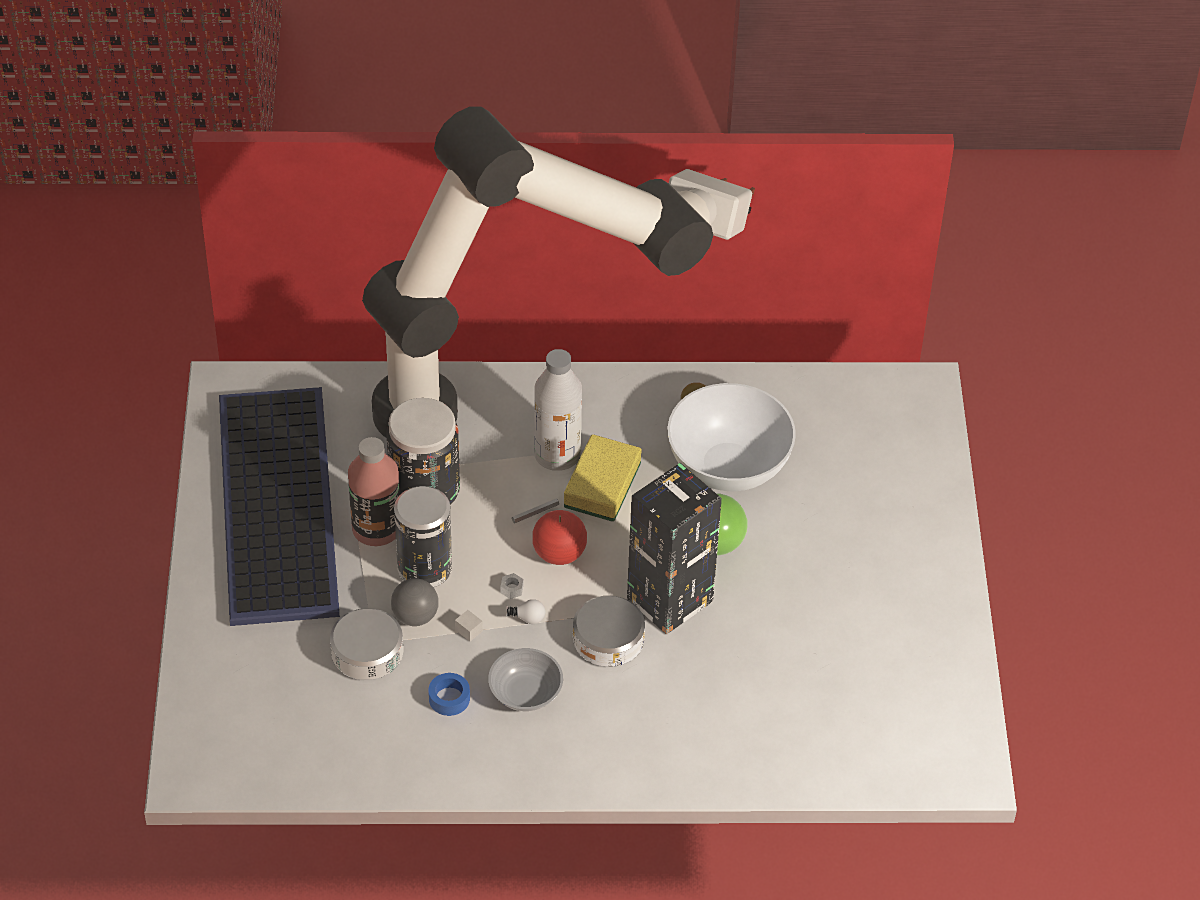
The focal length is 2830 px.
Input: Less than 6 feet between the lens and the nut seen at <514, 581>?
Output: no
Input: Range to the ball seen at <414, 602>? Roughly is fine.
Output: 11 feet
Input: the depth at the jar seen at <425, 446>? Roughly is fine.
Output: 11 feet
